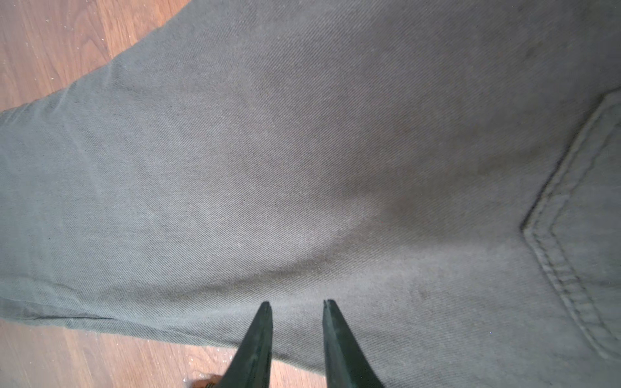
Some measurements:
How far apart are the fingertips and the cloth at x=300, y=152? about 90 mm
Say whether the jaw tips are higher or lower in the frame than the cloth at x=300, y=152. lower
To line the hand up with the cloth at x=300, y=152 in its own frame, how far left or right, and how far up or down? 3 mm right, 42 mm up
